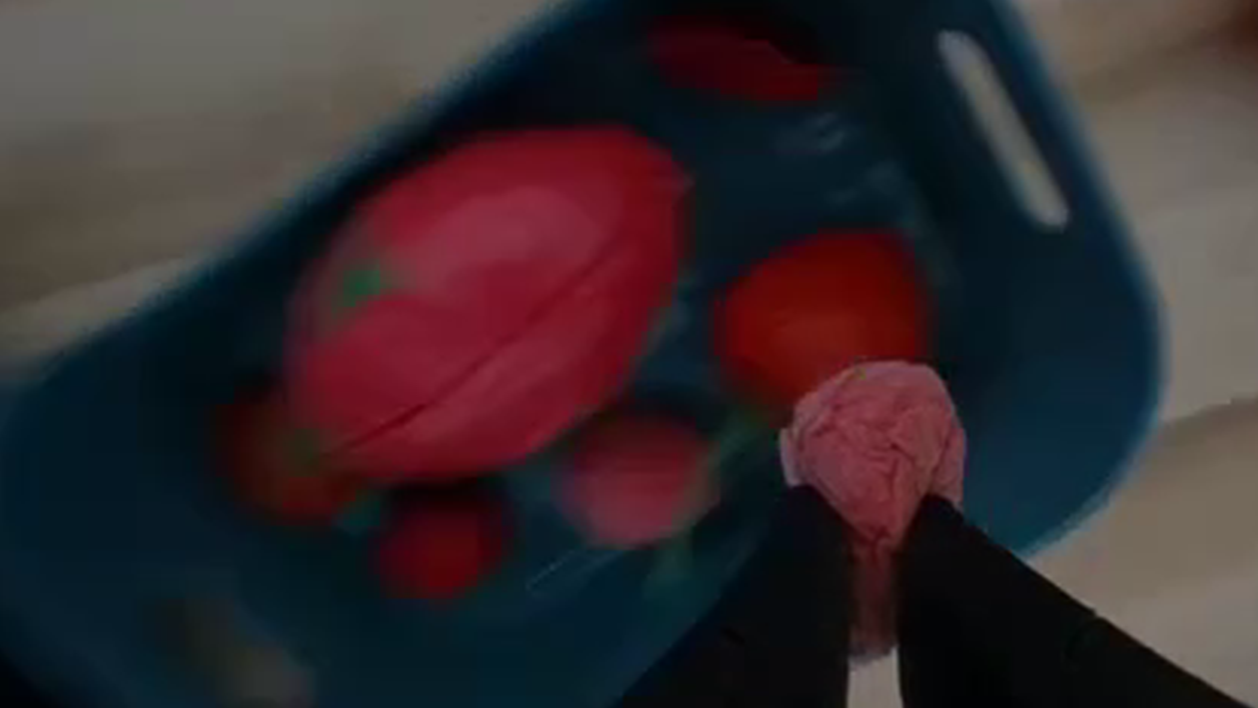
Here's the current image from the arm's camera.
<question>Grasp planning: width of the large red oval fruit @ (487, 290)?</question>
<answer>44 mm wide.</answer>
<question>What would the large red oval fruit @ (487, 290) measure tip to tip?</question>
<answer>It's about 67 mm long.</answer>
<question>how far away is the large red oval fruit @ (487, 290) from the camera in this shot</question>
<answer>The depth is 144 mm.</answer>
